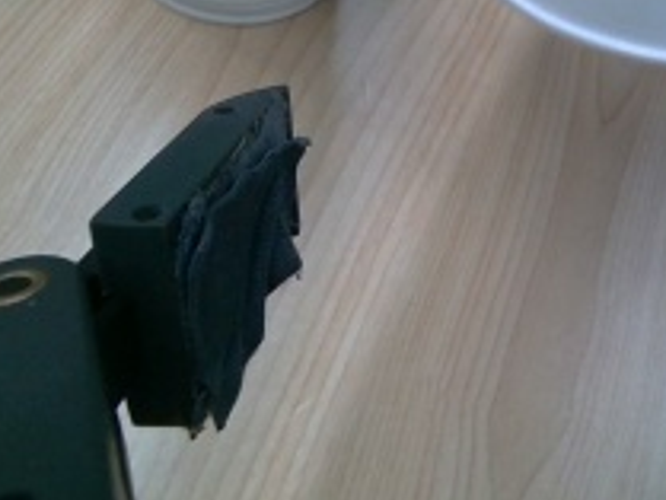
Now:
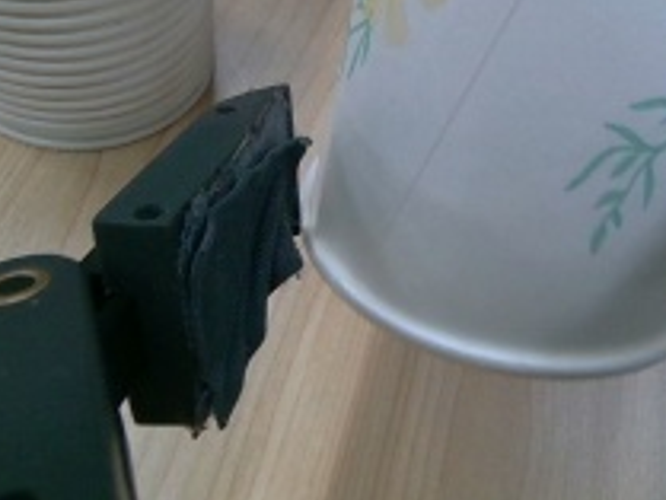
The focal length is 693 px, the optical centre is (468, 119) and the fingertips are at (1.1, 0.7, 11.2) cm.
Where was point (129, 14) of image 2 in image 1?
out of view
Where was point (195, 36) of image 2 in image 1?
out of view
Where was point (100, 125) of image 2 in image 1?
[243, 2]
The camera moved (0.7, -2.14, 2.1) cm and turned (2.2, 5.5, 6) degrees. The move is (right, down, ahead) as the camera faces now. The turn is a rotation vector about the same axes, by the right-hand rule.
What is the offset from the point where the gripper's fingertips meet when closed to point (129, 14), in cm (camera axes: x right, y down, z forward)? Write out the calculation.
In image 1: out of view, so can't triangulate
Depth by eye ≈ 16.2 cm
Right of the camera = (x - centre x) × depth / focal length = (129 - 468) × 16.2 / 693 = -7.9 cm
Down from the camera = (y - centre y) × depth / focal length = (14 - 119) × 16.2 / 693 = -2.5 cm
Offset = (right, down, depth) - fingertips = (-7.9, -2.5, 16.2) - (1.1, 0.7, 11.2) = (-9.0, -3.2, 5.0) cm
Is that point where the fingertips would close? no
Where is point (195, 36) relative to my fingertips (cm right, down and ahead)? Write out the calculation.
In image 1: out of view, so can't triangulate
Depth by eye ≈ 19.2 cm
Right of the camera = (x - centre x) × depth / focal length = (195 - 468) × 19.2 / 693 = -7.6 cm
Down from the camera = (y - centre y) × depth / focal length = (36 - 119) × 19.2 / 693 = -2.3 cm
Offset = (right, down, depth) - fingertips = (-7.6, -2.3, 19.2) - (1.1, 0.7, 11.2) = (-8.7, -3.0, 8.0) cm
Is that point where the fingertips would close? no
